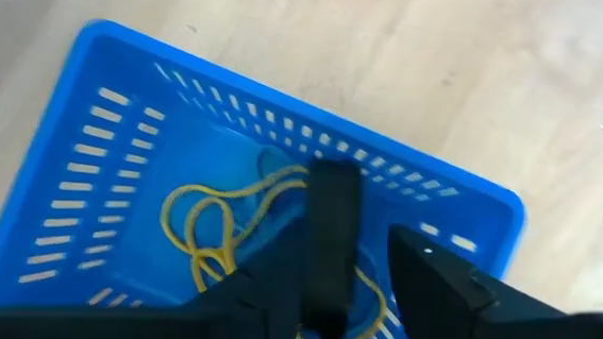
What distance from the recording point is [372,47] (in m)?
0.17

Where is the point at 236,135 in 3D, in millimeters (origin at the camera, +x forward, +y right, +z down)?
(163, -30, -16)

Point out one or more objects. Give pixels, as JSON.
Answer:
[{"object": "black band", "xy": [332, 224]}]

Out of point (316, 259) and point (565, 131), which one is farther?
point (565, 131)

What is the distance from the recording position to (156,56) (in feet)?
0.36

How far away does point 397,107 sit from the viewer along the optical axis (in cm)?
16.6

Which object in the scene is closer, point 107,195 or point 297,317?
point 297,317

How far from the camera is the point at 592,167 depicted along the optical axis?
0.539ft

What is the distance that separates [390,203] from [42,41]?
18.2 centimetres

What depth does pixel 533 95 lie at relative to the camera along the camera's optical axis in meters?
0.17

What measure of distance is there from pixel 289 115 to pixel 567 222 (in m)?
0.15

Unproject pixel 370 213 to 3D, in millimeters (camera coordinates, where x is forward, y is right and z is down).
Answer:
(160, 33, 20)

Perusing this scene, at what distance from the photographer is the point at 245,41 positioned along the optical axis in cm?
16.7

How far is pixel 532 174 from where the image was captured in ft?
0.54

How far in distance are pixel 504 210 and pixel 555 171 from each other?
0.08 meters

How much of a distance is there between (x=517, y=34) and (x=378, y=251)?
12.7 cm

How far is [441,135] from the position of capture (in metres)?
0.17

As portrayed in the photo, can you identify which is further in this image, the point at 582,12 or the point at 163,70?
the point at 582,12
